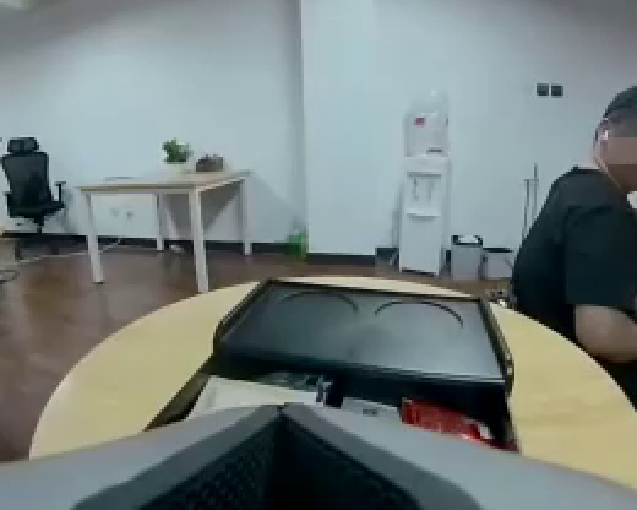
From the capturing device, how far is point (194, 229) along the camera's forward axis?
7.173 feet

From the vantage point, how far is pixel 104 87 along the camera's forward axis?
290.3cm

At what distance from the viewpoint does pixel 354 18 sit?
2305mm

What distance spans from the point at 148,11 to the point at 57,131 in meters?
1.58

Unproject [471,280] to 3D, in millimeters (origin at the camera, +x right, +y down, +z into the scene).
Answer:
(1047, 182, 2474)

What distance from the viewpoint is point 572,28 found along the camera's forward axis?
2161 mm

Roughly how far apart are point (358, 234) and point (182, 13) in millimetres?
2365

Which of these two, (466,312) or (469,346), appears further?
(466,312)

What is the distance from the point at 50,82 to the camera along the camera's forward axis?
9.744 ft

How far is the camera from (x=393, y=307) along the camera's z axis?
0.37 m

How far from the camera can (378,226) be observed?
281.4 centimetres

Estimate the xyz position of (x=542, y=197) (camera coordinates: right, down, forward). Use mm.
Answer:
(1671, -402, 2548)

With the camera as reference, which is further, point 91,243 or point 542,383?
point 91,243

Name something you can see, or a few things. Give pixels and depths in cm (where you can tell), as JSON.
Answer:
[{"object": "drawer", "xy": [334, 400]}, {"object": "box", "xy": [371, 332], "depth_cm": 32.8}]

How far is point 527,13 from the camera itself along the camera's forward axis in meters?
2.20

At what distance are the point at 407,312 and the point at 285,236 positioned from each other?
108.28 inches

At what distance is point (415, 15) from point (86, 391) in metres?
2.91

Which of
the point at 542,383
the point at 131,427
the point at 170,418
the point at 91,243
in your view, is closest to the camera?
the point at 170,418
